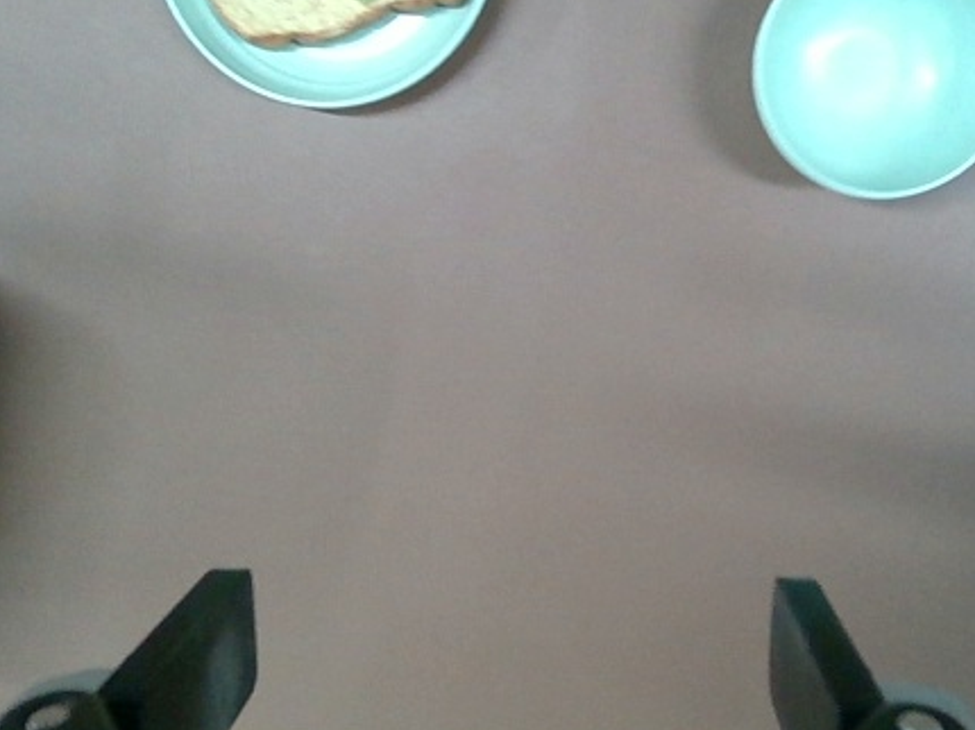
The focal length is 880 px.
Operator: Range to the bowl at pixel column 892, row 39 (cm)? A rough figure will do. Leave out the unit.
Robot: 49
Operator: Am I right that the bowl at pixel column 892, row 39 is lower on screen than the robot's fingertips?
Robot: no
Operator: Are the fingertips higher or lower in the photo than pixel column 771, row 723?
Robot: higher
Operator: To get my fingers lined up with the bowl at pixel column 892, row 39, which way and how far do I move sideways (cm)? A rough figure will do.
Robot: right by 19
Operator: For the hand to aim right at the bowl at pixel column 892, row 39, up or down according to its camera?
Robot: up
